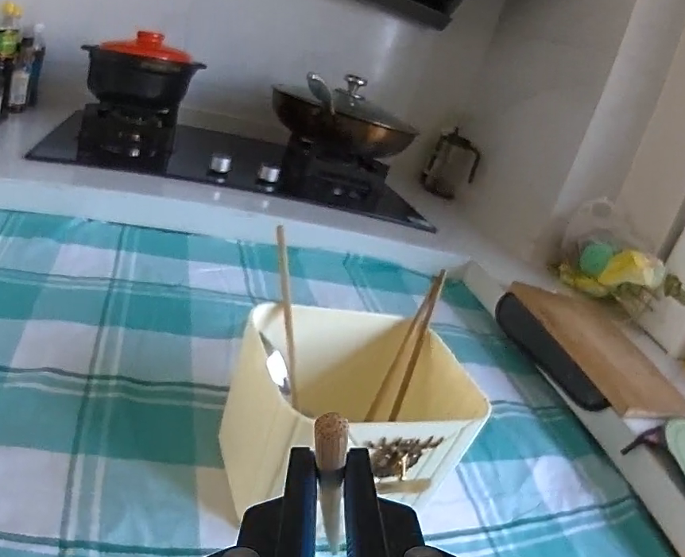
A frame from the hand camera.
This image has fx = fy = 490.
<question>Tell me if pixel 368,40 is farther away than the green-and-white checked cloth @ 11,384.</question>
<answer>Yes.</answer>
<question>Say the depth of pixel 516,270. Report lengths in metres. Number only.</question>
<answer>0.930</answer>
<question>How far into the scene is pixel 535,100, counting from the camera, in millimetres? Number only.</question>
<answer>1086</answer>
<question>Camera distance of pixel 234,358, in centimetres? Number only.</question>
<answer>48.5</answer>
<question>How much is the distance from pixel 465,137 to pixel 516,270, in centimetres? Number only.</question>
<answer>54.2</answer>
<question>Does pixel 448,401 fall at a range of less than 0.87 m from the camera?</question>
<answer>Yes.</answer>
